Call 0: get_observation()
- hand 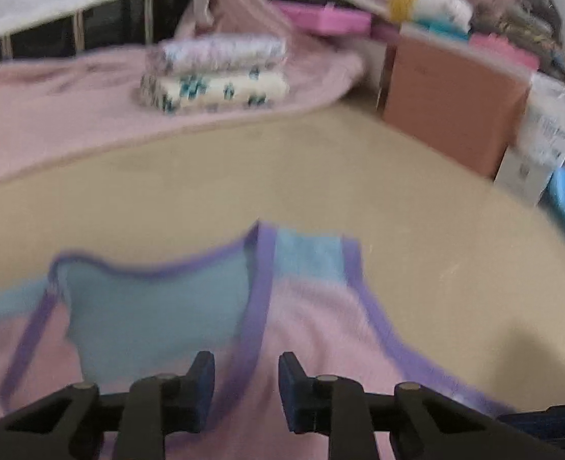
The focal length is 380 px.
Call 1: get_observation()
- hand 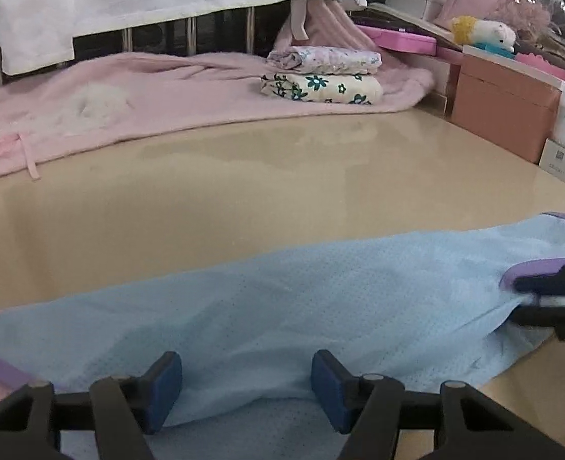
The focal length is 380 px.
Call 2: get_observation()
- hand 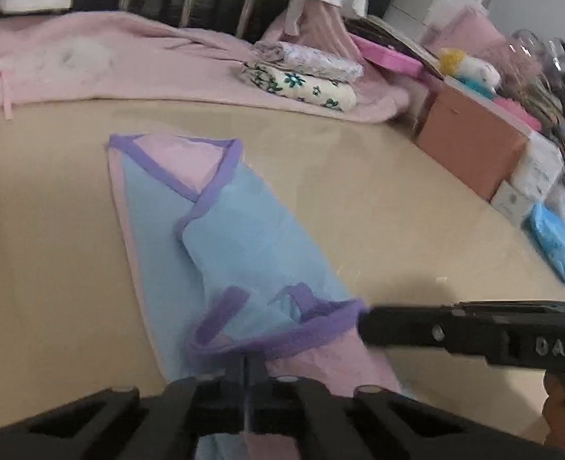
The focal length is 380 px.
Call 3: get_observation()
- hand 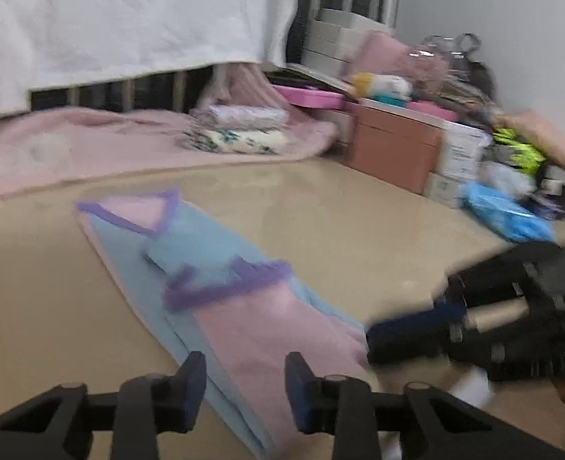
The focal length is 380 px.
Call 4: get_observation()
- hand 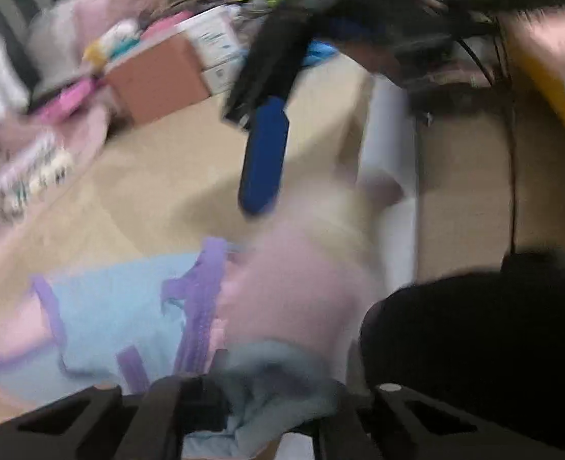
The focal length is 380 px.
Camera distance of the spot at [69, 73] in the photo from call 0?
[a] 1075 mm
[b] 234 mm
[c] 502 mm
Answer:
c
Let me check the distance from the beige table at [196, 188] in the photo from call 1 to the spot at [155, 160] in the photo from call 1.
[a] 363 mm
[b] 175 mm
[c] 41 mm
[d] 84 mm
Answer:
d
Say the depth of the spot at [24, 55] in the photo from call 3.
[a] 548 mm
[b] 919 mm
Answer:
a
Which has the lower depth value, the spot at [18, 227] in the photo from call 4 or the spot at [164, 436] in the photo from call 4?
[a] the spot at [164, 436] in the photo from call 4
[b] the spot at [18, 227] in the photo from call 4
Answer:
a
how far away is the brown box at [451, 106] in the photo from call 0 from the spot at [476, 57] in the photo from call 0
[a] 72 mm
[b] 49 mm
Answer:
a
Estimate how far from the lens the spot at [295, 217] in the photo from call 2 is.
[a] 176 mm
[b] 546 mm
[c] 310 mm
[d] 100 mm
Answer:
c
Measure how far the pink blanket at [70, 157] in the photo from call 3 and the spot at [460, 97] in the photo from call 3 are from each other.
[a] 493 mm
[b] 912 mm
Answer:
b
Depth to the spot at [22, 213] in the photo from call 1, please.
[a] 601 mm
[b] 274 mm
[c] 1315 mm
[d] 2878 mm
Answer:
b
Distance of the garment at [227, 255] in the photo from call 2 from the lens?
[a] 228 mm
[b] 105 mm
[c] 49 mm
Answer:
a
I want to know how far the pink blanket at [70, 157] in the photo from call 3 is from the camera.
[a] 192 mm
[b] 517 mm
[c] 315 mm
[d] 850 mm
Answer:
b
